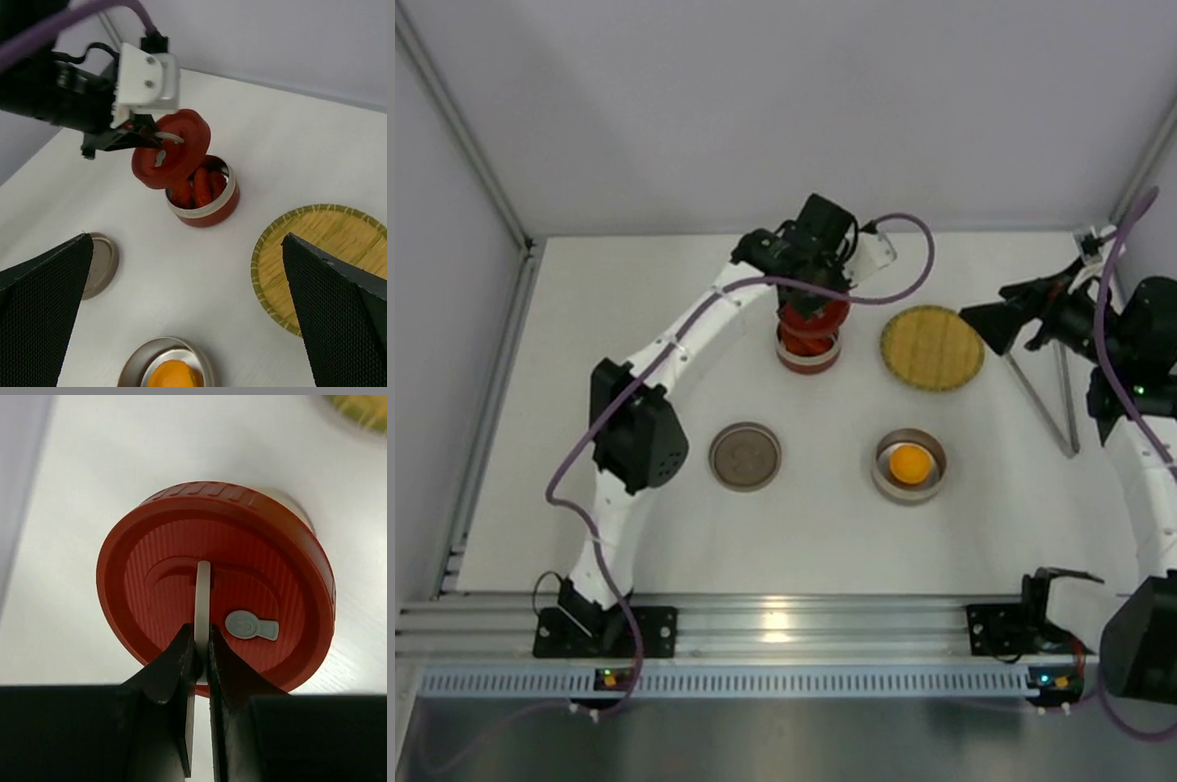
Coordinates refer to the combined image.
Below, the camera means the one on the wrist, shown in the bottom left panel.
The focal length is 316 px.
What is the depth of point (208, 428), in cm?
27.2
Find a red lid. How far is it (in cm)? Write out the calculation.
Pixel: (259, 580)
Edges: (98, 555), (335, 601)
Size in the image = √((335 - 98)² + (601 - 555)²) = 241 px
Real size ≈ 10.5 cm
Distance from the camera = focal length × real size / size in the image = 316 × 10.5 / 241 = 13.8 cm
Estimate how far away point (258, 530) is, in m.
0.117
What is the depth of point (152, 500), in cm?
12.4
